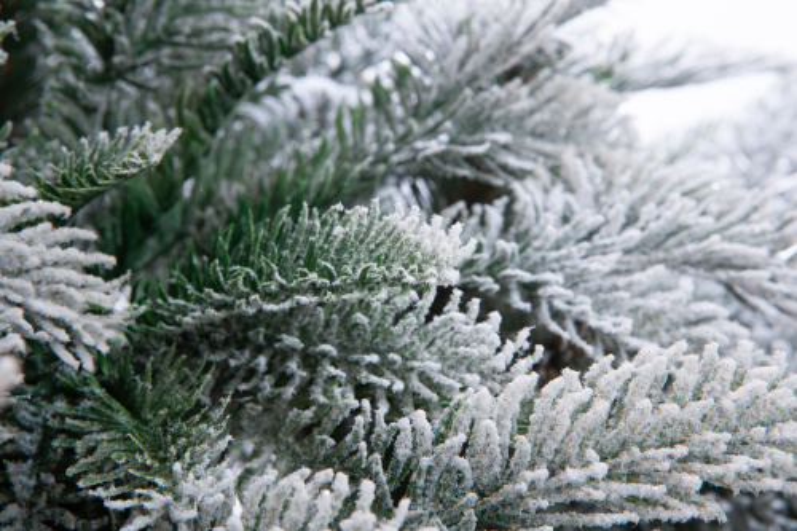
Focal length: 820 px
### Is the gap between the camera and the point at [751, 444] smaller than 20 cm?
Nope.

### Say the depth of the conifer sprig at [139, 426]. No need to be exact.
The conifer sprig at [139, 426] appears at a camera distance of 32 cm.

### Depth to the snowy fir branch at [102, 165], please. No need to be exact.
From where the picture was taken, the snowy fir branch at [102, 165] is about 33 cm away.

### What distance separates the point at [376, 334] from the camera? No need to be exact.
From where the picture was taken, the point at [376, 334] is about 35 cm away.

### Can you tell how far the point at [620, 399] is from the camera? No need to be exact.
In camera coordinates, the point at [620, 399] has a depth of 33 cm.

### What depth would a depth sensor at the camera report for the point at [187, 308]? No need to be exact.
The point at [187, 308] sits 33 cm from the camera.

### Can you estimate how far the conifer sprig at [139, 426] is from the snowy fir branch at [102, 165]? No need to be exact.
In the real scene, the snowy fir branch at [102, 165] and the conifer sprig at [139, 426] are separated by 10 cm, point to point.

